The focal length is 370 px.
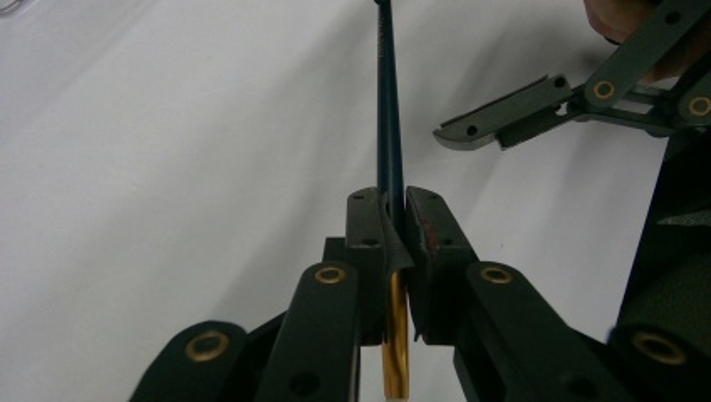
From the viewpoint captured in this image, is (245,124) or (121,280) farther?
(245,124)

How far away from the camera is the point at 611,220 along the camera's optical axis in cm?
18.9

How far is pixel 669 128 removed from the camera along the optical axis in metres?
0.117

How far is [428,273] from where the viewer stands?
70mm

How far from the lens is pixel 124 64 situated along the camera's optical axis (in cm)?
17.3

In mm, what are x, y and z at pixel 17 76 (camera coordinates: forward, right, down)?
(163, -153, -57)

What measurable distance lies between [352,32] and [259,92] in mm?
63

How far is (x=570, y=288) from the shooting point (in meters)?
0.175

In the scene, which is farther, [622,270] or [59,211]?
[622,270]

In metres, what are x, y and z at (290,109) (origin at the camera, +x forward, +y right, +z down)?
(0.180, -0.032, -0.045)

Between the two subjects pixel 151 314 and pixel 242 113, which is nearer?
pixel 151 314

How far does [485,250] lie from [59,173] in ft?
0.634

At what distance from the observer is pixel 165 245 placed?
153mm

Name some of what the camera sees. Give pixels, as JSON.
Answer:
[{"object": "slim dark blue pencil", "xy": [388, 108]}]

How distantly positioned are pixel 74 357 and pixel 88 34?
14.7cm

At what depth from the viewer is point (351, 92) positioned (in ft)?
0.617

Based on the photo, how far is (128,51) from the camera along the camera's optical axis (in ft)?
0.575

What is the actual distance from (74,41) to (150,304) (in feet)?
0.431
